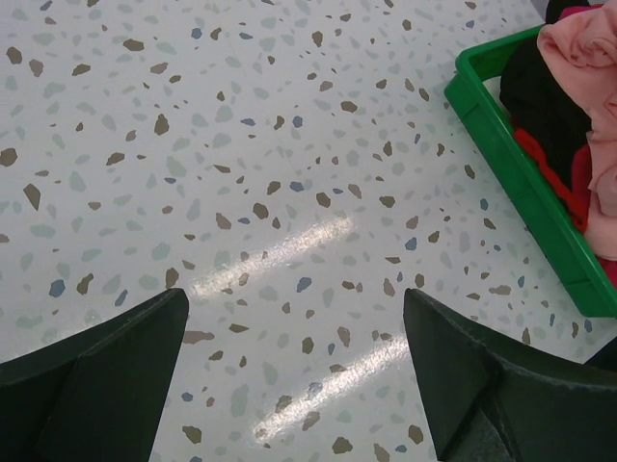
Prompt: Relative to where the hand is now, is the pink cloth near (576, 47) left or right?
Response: It's right for the pink cloth near (576, 47).

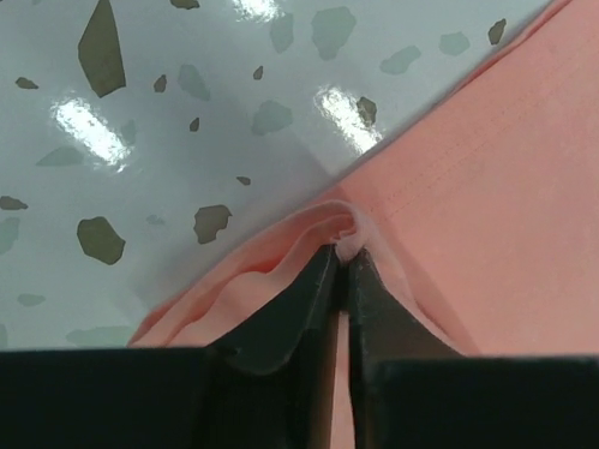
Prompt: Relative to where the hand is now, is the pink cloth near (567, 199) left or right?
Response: It's right for the pink cloth near (567, 199).

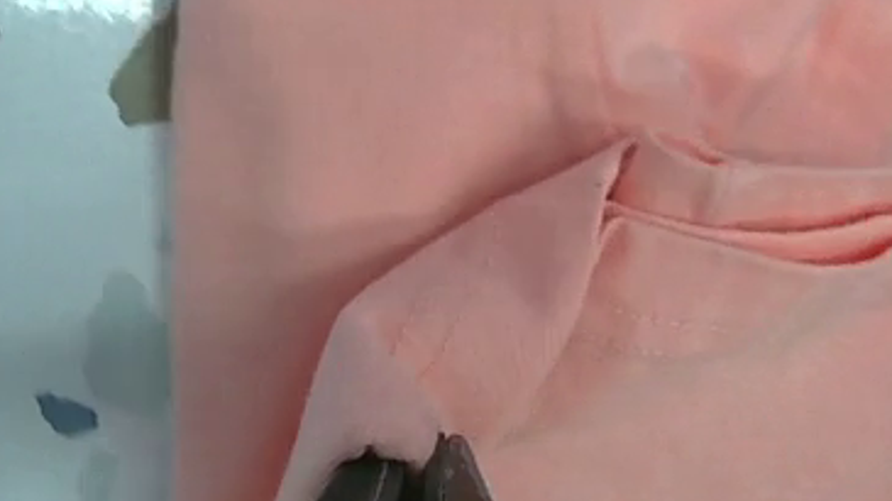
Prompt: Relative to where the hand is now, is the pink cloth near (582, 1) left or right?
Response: It's right for the pink cloth near (582, 1).

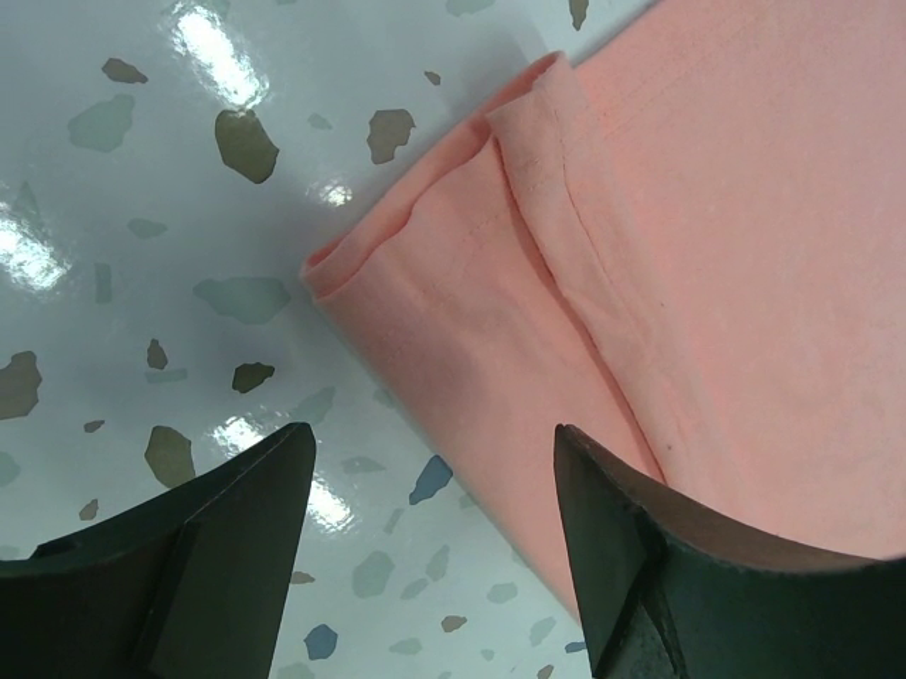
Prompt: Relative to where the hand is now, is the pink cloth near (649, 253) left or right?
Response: It's right for the pink cloth near (649, 253).

